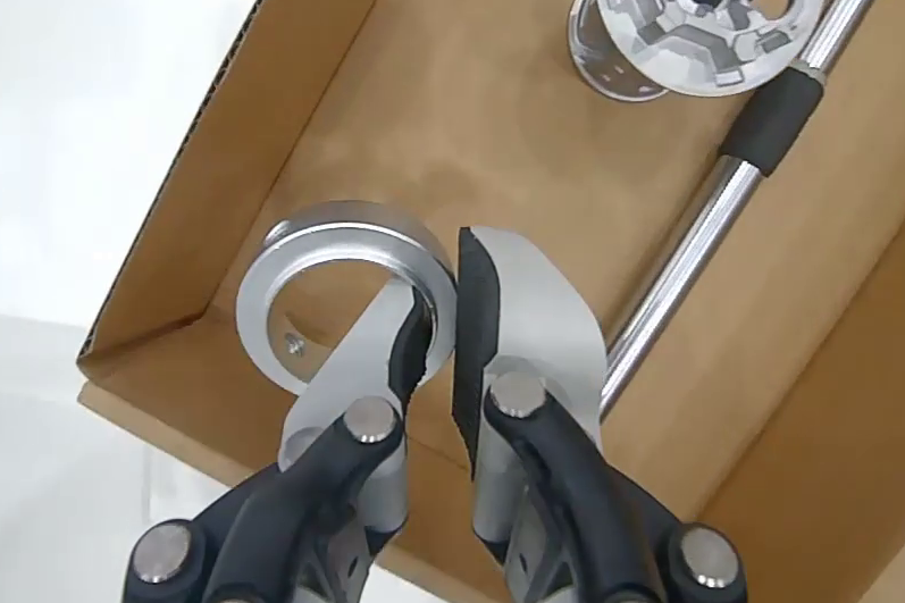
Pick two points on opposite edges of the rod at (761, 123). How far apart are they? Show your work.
Actual size ≈ 1.9 cm
Endpoints: (743, 111), (792, 143)
Size in pixels = √((792 - 743)² + (143 - 111)²) = 59 px
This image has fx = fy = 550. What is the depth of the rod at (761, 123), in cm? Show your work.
Distance from the camera = focal length × actual size / size in pixels = 550 × 1.9 / 59 = 17.7 cm
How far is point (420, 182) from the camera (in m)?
0.185
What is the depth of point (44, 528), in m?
0.207
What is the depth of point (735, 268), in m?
0.191
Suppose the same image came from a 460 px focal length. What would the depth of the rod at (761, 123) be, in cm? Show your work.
Distance from the camera = focal length × actual size / size in pixels = 460 × 1.9 / 59 = 14.8 cm
